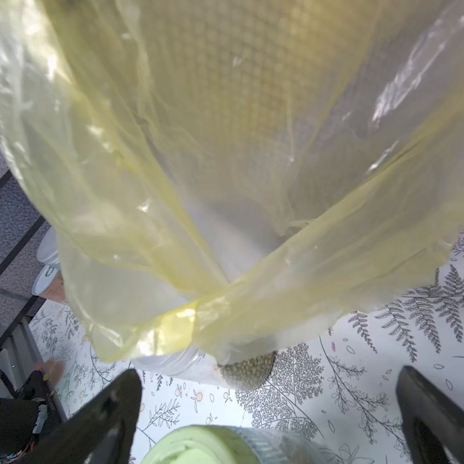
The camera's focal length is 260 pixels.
Distance the end effector must still advance to draw even with the pale green lid at (207, 445)? Reply in plain English. -> I'd say 0.5 centimeters.
In the wrist view, how should the gripper be shifted to sit in line with the pale green lid at (207, 445)? Reply in plain English. -> 2.8 centimeters left and 5.0 centimeters down to line up with the pale green lid at (207, 445).
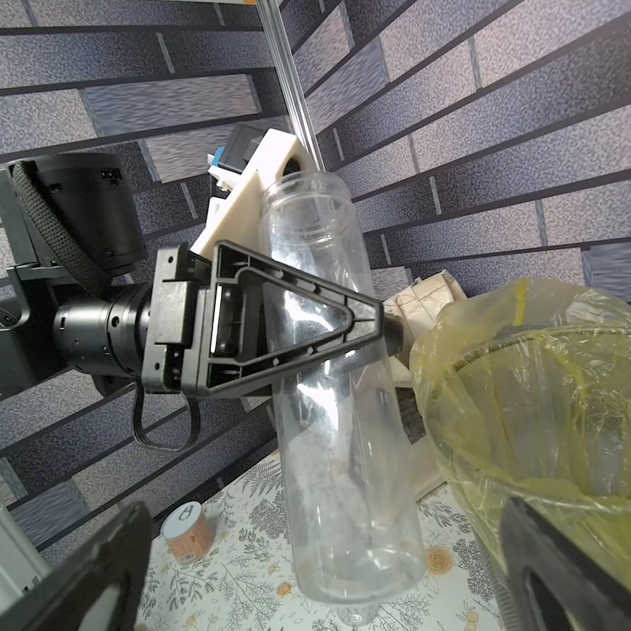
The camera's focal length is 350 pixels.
Distance the end effector must still advance to draw even with the yellow-bagged bucket at (494, 344)? Reply in plain English. -> I'd say 28.6 centimeters.
